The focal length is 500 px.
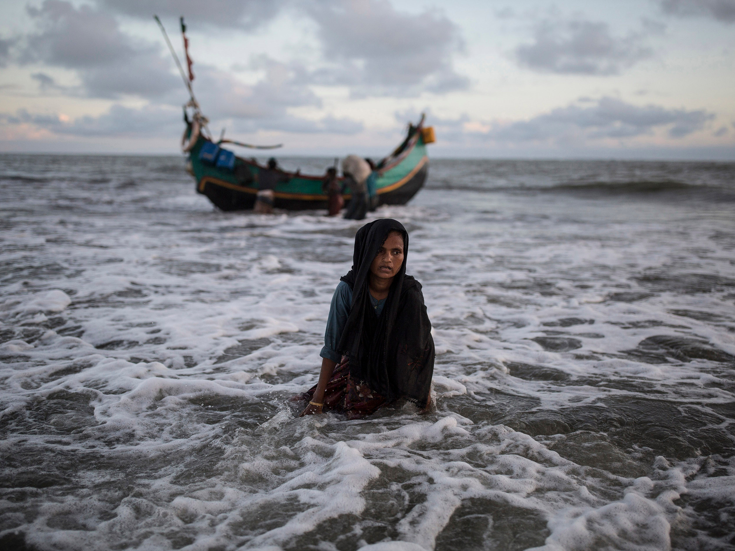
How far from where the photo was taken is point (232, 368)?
3696mm

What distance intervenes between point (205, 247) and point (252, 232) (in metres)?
2.27

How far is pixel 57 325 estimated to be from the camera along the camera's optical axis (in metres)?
4.49

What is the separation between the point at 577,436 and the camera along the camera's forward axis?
267 centimetres

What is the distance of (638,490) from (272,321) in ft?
11.0

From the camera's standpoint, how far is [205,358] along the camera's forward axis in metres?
3.89

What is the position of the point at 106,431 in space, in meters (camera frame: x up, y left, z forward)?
(-0.84, 1.41, 2.72)

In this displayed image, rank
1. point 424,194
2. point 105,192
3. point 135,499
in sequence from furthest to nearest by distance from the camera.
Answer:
point 424,194 → point 105,192 → point 135,499

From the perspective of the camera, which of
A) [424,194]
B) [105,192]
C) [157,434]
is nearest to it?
[157,434]

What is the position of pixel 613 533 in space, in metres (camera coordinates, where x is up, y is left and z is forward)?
(-0.99, -0.95, 1.91)

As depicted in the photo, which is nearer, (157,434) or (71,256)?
(157,434)

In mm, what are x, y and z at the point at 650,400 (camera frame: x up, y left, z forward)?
(-781, -1766, 3094)

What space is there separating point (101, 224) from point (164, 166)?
46269 mm

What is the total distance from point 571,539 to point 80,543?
71.7 inches

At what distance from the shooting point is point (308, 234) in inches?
442

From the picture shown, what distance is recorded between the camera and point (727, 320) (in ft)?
15.5

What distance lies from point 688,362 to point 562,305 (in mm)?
1673

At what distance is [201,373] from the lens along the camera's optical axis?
359 centimetres

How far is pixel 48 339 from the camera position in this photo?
4143 millimetres

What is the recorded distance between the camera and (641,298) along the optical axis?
18.2ft

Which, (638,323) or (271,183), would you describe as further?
(271,183)

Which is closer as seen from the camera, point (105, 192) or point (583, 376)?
point (583, 376)

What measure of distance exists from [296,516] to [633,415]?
80.7 inches
